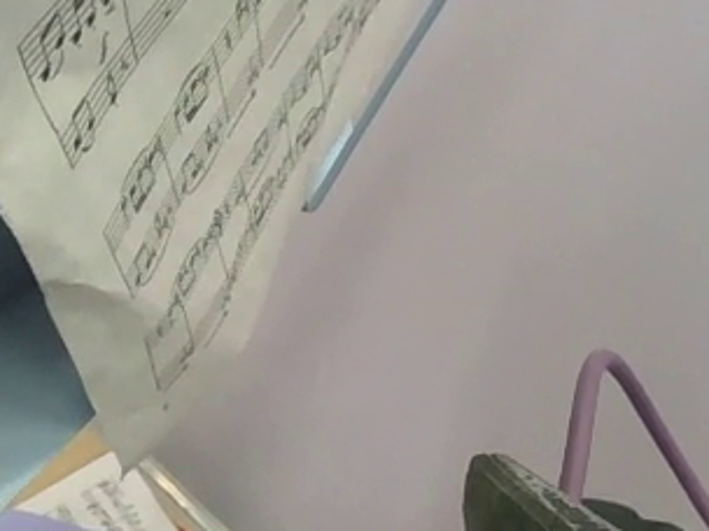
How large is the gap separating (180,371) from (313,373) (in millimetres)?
503

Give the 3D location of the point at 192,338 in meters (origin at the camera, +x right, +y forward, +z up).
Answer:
(-0.039, 0.237, -0.018)

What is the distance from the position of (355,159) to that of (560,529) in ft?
1.832

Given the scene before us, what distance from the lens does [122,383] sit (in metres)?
0.207

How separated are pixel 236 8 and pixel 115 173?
0.156 ft

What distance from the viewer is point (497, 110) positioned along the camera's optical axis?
600mm

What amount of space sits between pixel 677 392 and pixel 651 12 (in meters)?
0.217

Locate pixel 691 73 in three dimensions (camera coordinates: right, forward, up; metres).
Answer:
(0.173, 0.540, 0.099)

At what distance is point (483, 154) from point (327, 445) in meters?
0.263

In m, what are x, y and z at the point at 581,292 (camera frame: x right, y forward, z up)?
(0.133, 0.611, -0.016)

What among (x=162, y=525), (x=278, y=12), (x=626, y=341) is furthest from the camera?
(x=162, y=525)

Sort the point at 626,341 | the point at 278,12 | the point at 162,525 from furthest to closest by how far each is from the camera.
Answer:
the point at 162,525 > the point at 626,341 > the point at 278,12

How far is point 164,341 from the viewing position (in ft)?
0.722

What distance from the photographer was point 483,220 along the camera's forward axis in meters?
0.628

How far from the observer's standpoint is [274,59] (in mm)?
228

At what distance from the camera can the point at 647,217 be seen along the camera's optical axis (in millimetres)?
577

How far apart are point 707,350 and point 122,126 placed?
1.577 ft

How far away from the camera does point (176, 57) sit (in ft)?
0.603

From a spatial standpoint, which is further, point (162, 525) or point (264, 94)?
point (162, 525)

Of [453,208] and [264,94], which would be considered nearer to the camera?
[264,94]

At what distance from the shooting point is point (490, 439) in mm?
678

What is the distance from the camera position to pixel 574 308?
2.021 ft
